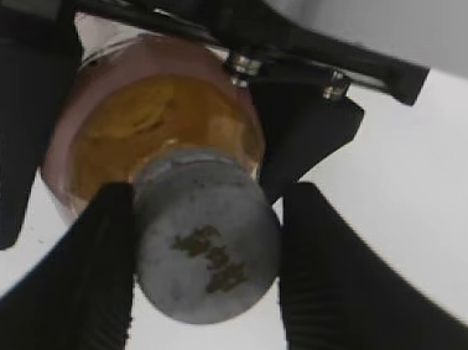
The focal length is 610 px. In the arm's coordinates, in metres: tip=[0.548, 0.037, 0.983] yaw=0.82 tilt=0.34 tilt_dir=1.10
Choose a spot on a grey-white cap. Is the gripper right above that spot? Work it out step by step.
Grey-white cap: at (208, 224)
Going straight down, the gripper lands at: (210, 229)
Gap right in the image ≈ -0.004 m
Gap up in the image ≈ 0.007 m
Image right, in the arm's axes = (cos(yaw), sin(yaw)) = (cos(0.82), sin(0.82)) = (0.682, 0.731)
Image up, in the arm's axes = (-sin(yaw), cos(yaw)) = (-0.731, 0.682)
Move = gap right × image right + gap up × image up = -0.004 × (0.682, 0.731) + 0.007 × (-0.731, 0.682) = (-0.008, 0.002) m
Target = tip + move = (0.548, 0.037) + (-0.008, 0.002) = (0.540, 0.039) m
Length of the move = √((-0.008)² + 0.002²) = 0.008 m
Lined up (within 0.02 m)? 0.008 < 0.02, so yes
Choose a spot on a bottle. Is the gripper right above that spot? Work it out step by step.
Bottle: at (156, 119)
Going straight down, the gripper lands at: (210, 229)
Gap right in the image ≈ -0.002 m
Gap up in the image ≈ 0.011 m
Image right, in the arm's axes = (cos(yaw), sin(yaw)) = (cos(0.82), sin(0.82)) = (0.682, 0.731)
Image up, in the arm's axes = (-sin(yaw), cos(yaw)) = (-0.731, 0.682)
Move = gap right × image right + gap up × image up = -0.002 × (0.682, 0.731) + 0.011 × (-0.731, 0.682) = (-0.009, 0.006) m
Target = tip + move = (0.548, 0.037) + (-0.009, 0.006) = (0.539, 0.043) m
Length of the move = √((-0.009)² + 0.006²) = 0.011 m
Lined up (within 0.02 m)? 0.011 < 0.02, so yes
